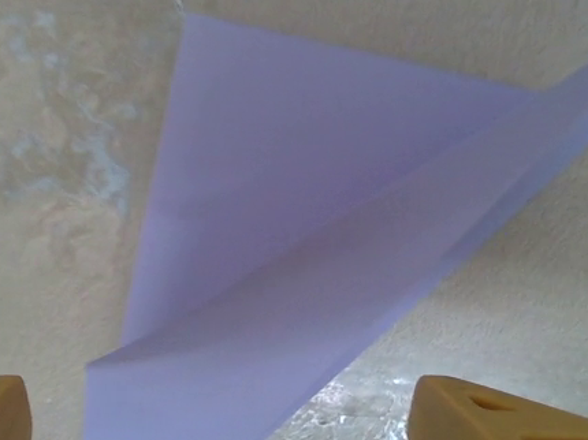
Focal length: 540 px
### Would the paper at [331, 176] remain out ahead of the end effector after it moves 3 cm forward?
yep

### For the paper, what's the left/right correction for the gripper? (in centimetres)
Looks like 2.5 cm to the right.

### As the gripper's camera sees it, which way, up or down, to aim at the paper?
Direction: up.

